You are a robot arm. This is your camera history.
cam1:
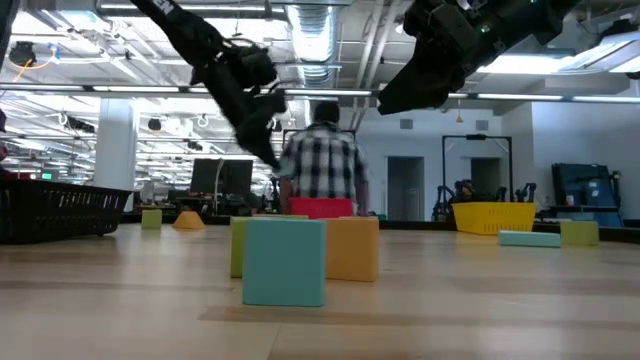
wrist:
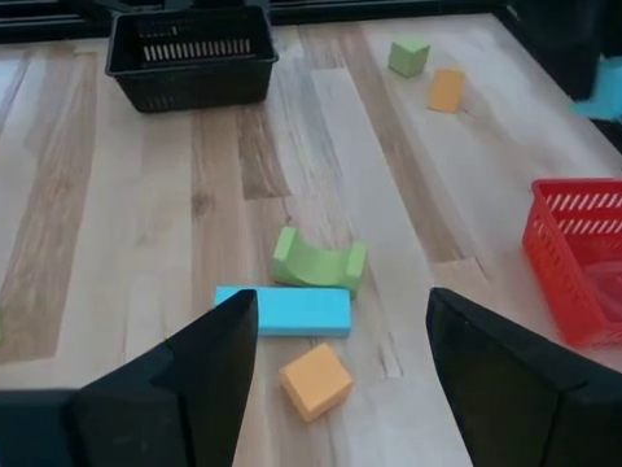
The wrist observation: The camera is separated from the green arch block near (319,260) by 30 cm.
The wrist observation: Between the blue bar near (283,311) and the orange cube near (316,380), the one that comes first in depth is the orange cube.
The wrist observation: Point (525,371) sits 7 cm from the camera.
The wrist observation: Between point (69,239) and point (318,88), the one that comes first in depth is point (69,239).
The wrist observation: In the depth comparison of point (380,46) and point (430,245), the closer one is point (430,245).
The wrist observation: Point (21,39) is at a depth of 48 cm.
